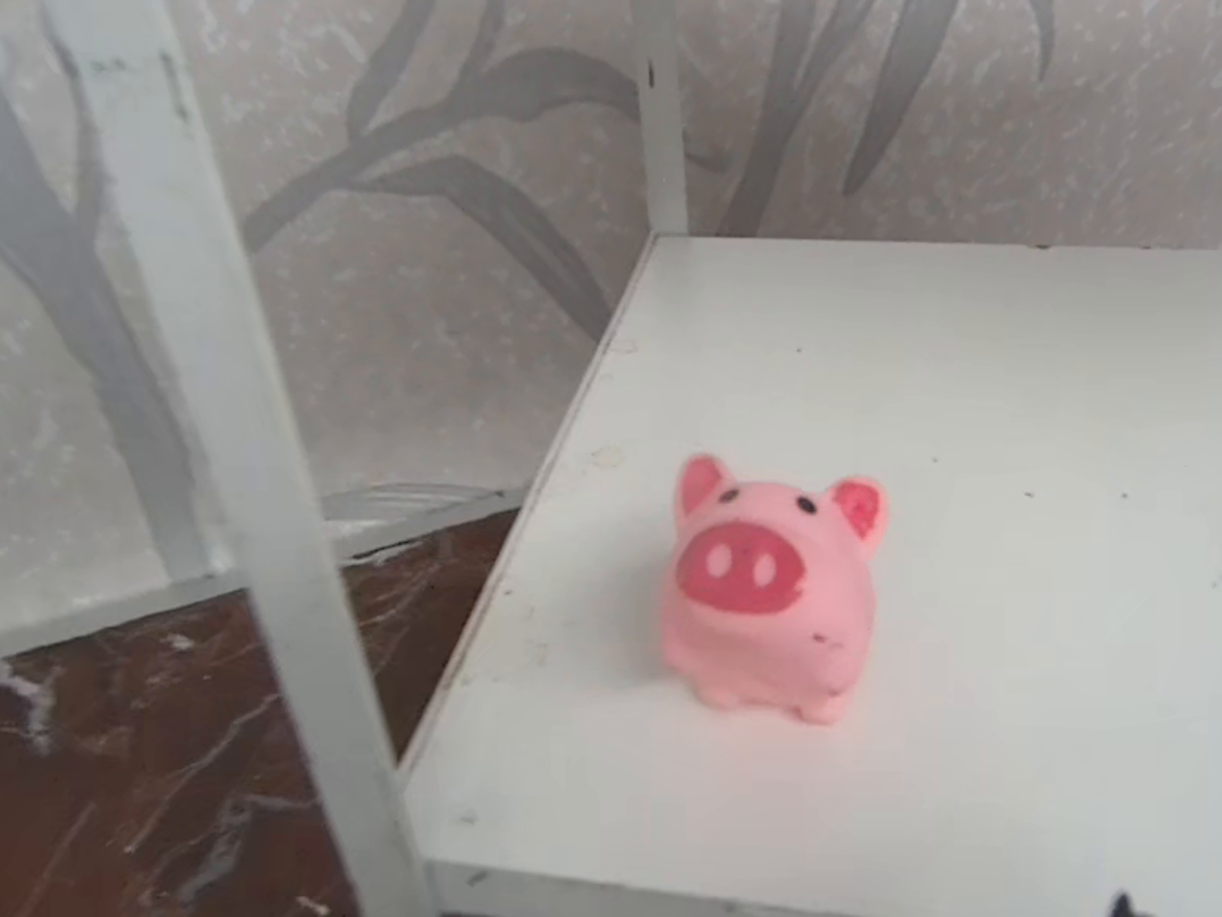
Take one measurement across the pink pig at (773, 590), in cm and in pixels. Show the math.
Actual span ~ 2.9 cm
Endpoints: (669, 575), (873, 606)
Span in the image = sqrt((873 - 669)**2 + (606 - 575)**2) = 206 px
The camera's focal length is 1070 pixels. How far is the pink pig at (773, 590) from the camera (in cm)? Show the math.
Depth = focal length * actual span / span in the image = 1070 * 2.9 / 206 = 15.1 cm
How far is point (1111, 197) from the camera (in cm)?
59.0
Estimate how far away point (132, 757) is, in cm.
38.5
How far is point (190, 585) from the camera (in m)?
0.486
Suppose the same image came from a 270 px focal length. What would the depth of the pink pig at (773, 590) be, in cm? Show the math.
Depth = focal length * actual span / span in the image = 270 * 2.9 / 206 = 3.8 cm
